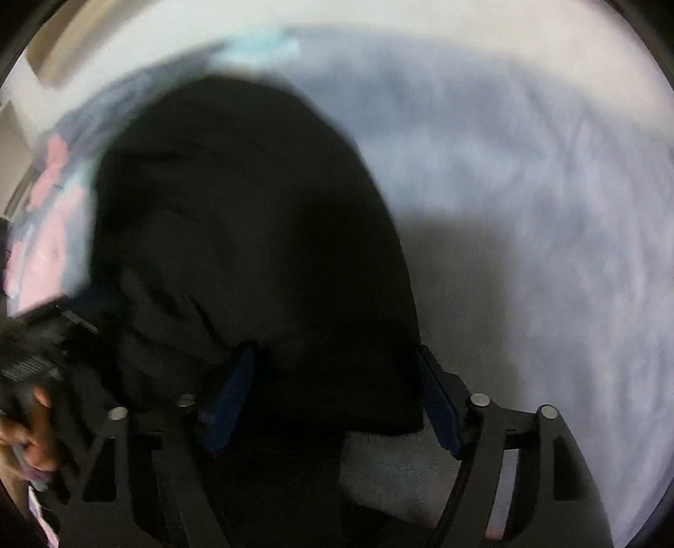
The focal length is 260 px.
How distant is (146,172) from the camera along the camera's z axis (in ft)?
0.43

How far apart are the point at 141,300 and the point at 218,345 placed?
59mm

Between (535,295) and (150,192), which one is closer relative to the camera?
(535,295)

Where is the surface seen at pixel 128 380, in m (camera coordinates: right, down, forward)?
(-0.120, 0.058, 0.105)

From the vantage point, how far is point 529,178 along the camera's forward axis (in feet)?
0.35

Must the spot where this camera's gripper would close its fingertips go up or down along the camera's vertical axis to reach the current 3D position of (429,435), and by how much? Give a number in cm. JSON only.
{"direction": "down", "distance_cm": 2.7}

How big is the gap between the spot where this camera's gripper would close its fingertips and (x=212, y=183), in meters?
0.12

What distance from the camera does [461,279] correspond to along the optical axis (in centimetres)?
10.3

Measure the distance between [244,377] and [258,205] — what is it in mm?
82

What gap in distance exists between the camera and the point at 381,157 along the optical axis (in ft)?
0.42

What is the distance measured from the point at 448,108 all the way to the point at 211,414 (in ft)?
0.62

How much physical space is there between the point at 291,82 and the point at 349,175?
10.5cm

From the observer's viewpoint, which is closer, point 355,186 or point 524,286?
point 524,286

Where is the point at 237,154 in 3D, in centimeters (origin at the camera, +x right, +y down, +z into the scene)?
(-5.8, -7.3, 13.2)

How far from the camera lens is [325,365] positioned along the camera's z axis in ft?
0.33

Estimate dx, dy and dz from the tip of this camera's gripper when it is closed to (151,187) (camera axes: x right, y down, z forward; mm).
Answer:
(-122, -97, 2)

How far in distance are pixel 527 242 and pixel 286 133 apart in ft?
0.47

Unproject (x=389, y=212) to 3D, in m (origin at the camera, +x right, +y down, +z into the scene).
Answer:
(0.025, -0.032, 0.120)

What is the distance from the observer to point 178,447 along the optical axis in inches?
1.92

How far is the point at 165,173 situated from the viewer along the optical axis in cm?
13.2

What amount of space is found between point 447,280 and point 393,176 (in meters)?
0.06

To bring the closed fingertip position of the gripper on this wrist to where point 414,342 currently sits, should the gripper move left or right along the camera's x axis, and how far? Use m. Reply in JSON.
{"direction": "right", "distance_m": 0.031}

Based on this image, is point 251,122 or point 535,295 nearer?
point 535,295

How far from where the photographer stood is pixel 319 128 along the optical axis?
0.442ft

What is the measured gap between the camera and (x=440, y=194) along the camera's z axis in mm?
117
